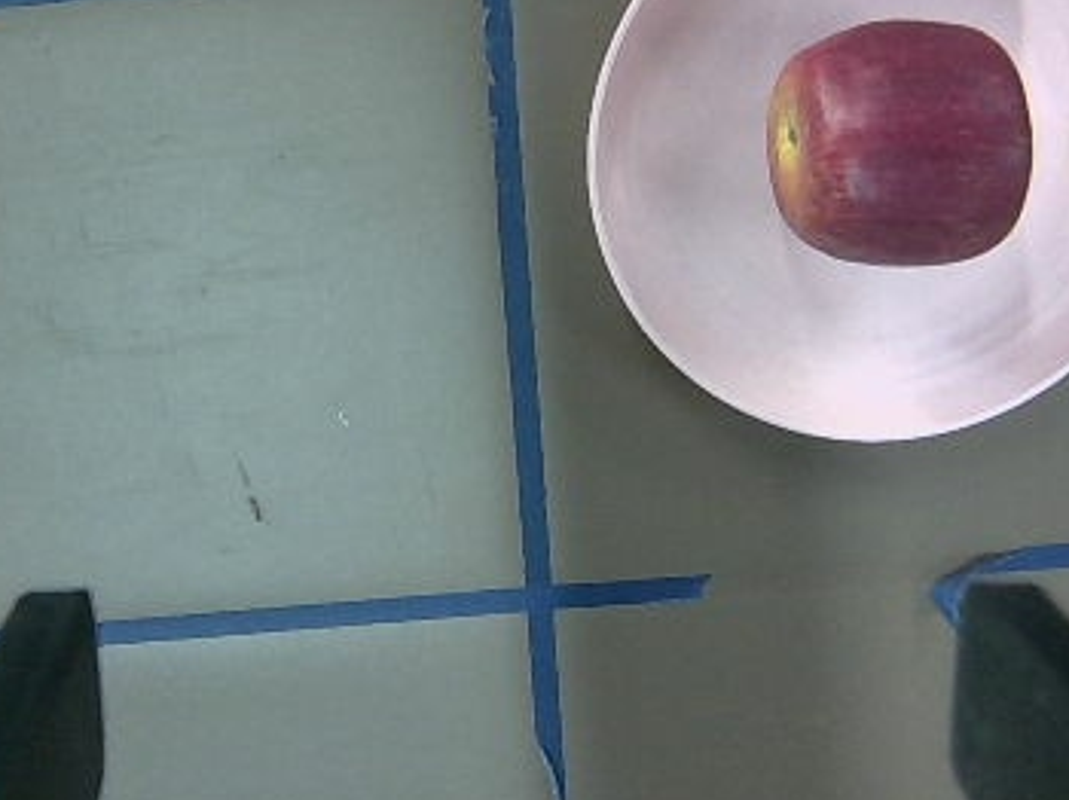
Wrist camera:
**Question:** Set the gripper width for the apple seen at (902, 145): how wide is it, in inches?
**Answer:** About 3 inches, judging by the image.

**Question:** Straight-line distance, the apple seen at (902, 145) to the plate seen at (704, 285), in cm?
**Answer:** Just about 10 centimetres.

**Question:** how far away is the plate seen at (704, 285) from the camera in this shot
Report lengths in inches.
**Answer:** 19 inches or so.

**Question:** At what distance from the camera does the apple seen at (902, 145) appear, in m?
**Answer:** It's about 0.41 metres away.

